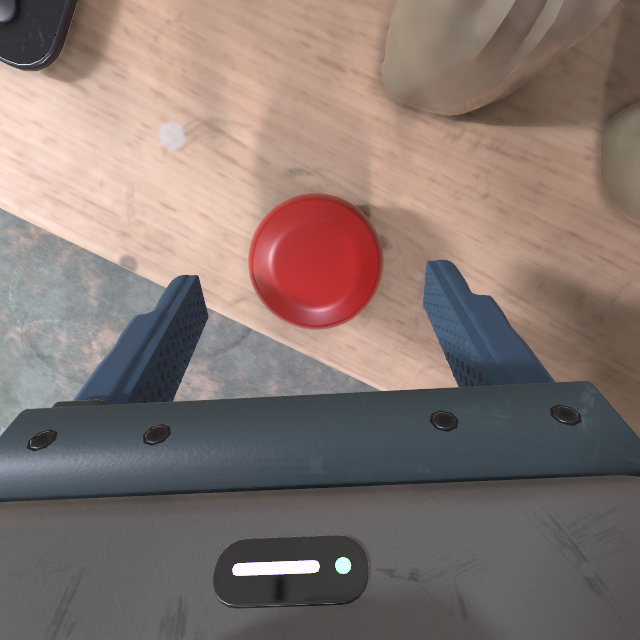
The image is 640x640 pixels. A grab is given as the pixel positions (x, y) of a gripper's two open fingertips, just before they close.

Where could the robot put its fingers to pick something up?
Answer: [[237, 234], [395, 286]]

